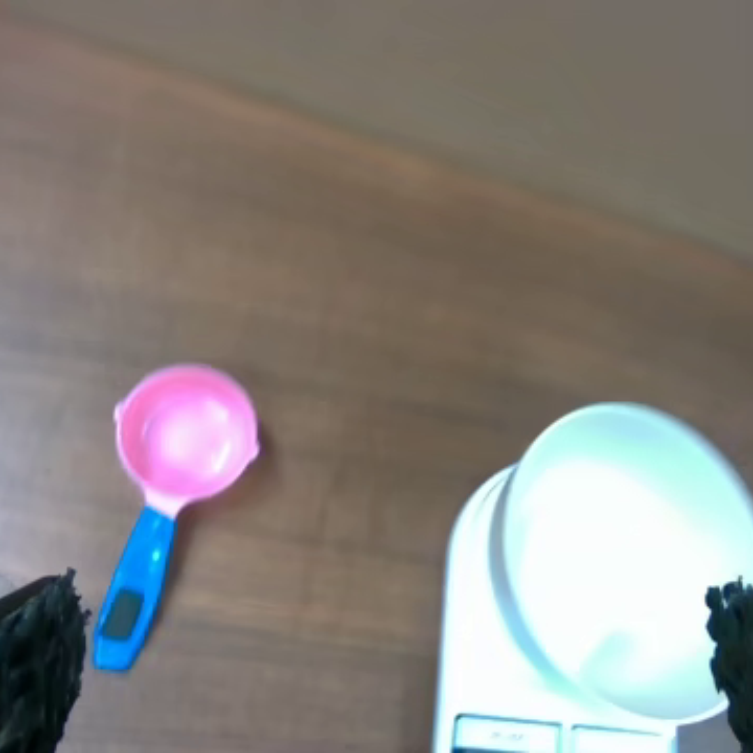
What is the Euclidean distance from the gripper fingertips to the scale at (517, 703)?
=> ~13.1 in.
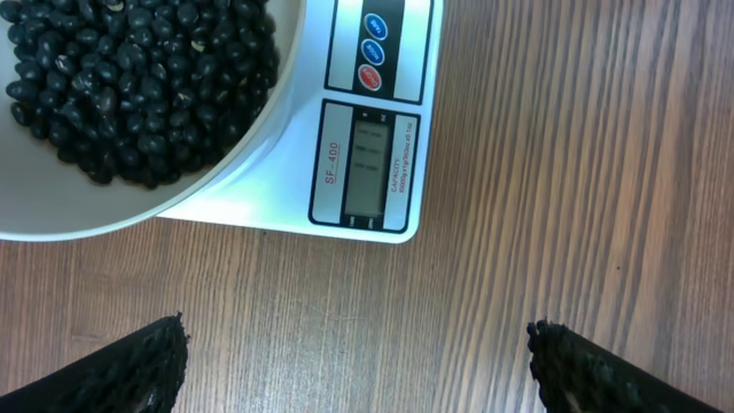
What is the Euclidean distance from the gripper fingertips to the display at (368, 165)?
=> ~4.9 in.
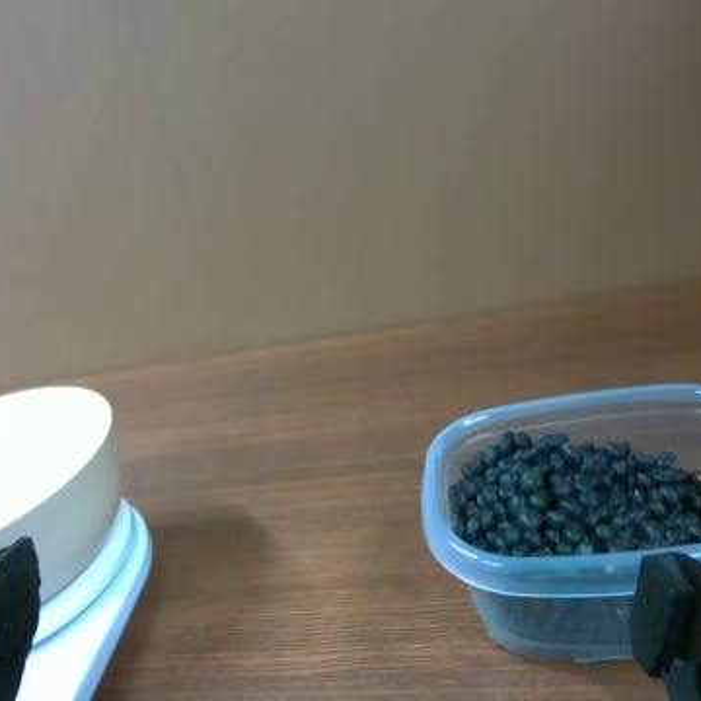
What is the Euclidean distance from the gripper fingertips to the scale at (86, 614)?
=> ~11.2 in.
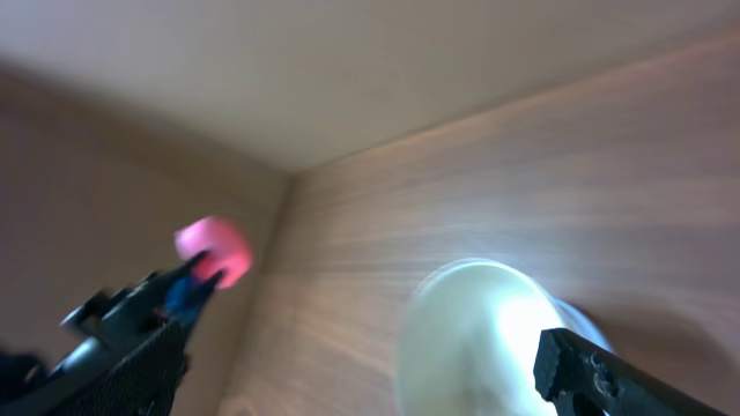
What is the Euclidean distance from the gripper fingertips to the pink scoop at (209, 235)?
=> ~11.9 in.
